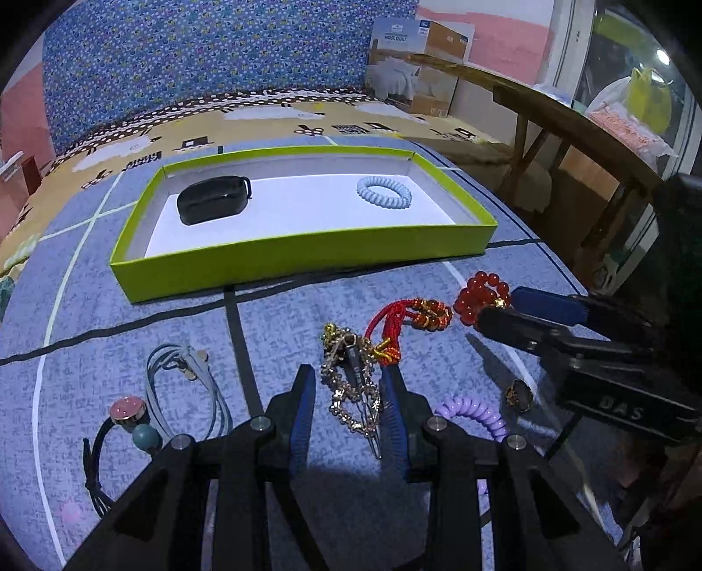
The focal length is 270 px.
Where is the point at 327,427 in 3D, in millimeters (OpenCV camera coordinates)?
(-9, 56, 111)

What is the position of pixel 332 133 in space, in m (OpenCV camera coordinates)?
(-0.036, -0.425, 0.590)

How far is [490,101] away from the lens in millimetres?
898

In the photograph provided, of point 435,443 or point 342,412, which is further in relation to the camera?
point 342,412

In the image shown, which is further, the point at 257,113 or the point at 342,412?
the point at 257,113

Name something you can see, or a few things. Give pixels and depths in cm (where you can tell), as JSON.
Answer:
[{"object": "green tray", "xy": [303, 257], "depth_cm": 15.4}, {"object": "blue cord", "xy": [188, 373]}, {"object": "gold chain", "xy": [351, 391]}, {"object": "pale blue coil tie", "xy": [385, 189]}, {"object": "gold ring", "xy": [518, 395]}, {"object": "red bead bracelet", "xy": [479, 296]}]

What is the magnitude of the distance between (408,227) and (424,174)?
15.2 cm

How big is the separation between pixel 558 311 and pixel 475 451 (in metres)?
0.13

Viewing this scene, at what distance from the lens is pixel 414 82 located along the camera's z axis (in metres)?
0.89

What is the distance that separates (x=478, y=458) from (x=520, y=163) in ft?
2.91

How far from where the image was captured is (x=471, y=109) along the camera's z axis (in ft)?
3.30

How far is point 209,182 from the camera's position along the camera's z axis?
201 mm

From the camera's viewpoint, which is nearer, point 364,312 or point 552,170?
point 364,312

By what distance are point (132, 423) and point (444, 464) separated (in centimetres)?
13.4

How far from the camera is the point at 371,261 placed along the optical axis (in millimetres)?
175

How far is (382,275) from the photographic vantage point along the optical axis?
177 mm

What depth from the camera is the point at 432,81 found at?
90.5 centimetres

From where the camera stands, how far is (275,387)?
0.12 meters
